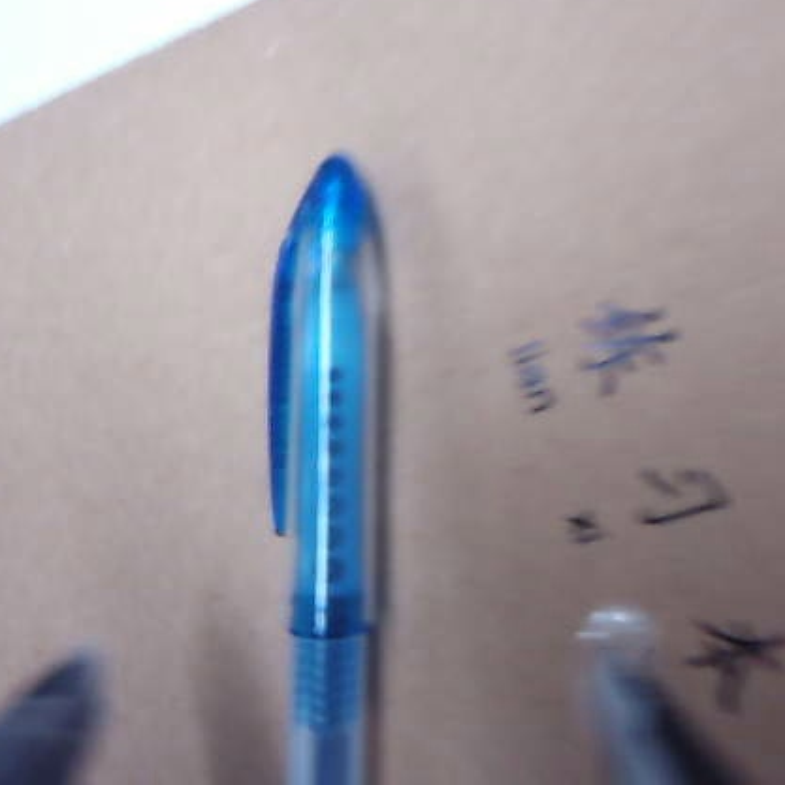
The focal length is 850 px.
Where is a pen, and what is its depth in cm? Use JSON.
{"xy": [326, 356], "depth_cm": 12.1}
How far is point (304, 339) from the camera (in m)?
0.122
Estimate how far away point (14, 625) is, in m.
0.139
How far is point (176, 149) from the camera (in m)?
0.141
